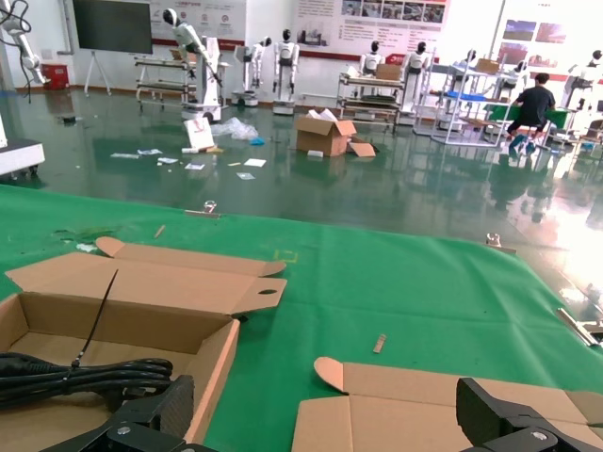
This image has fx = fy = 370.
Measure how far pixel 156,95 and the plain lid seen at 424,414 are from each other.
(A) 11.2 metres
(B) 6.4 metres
(B)
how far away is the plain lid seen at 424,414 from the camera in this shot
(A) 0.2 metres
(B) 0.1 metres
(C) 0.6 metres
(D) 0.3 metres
(D)
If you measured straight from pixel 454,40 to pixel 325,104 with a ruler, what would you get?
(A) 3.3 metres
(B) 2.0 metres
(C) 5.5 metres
(B)
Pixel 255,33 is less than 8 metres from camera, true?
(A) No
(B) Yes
(B)
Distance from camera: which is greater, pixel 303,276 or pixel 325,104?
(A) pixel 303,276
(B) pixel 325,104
(B)
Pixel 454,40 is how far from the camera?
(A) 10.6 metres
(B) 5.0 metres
(B)
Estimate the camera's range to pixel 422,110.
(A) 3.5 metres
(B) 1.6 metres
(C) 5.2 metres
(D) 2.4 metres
(C)
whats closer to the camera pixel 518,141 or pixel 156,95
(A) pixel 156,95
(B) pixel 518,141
(B)
